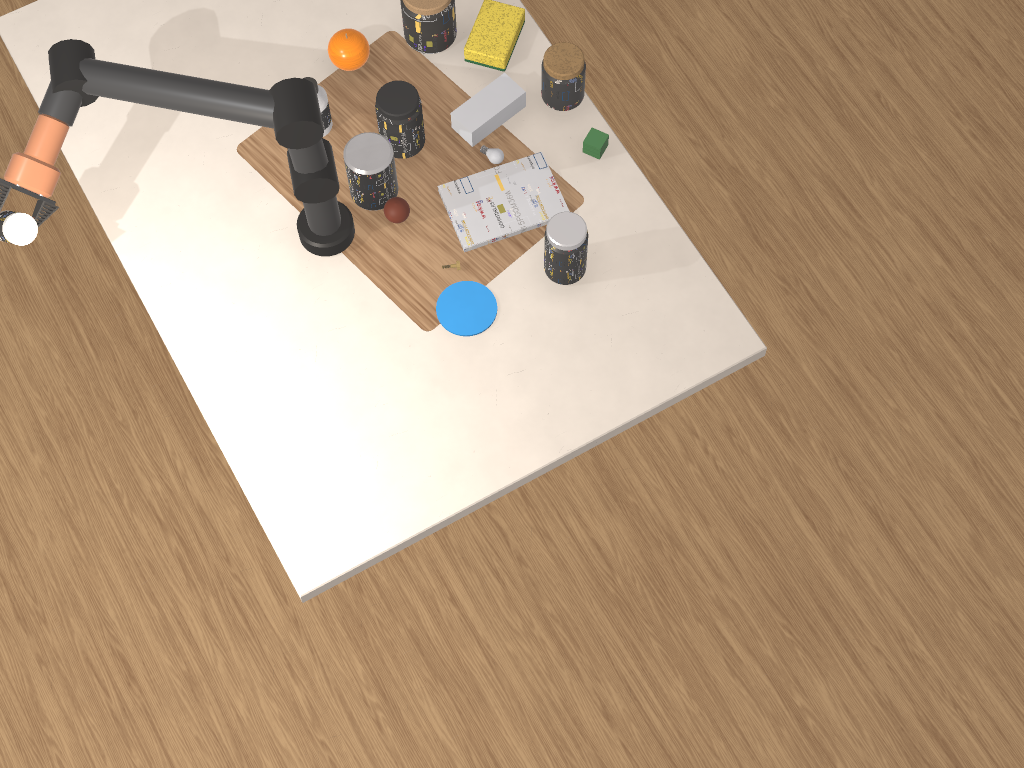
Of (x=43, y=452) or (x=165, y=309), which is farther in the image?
(x=43, y=452)

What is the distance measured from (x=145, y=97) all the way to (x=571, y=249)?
629mm

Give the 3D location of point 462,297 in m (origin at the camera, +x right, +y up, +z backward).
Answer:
(-0.074, 0.128, -2.391)

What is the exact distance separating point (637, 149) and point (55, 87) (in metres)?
1.600

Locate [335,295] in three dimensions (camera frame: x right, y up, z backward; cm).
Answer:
(-26.3, 13.2, -239.9)

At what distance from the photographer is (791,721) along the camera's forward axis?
301.1 centimetres

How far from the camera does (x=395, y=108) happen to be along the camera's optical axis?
2.396 m

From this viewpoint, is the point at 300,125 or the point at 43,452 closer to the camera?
the point at 300,125

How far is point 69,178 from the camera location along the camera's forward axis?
3527 mm

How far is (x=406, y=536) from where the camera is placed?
223.9 centimetres

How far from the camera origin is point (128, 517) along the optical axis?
3194mm

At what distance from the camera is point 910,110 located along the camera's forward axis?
358.1 centimetres

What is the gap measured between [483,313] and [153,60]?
2.312 feet

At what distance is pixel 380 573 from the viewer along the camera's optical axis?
3140 millimetres

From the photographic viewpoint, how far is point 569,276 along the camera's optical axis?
2374 mm

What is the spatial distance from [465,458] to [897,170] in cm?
163.1
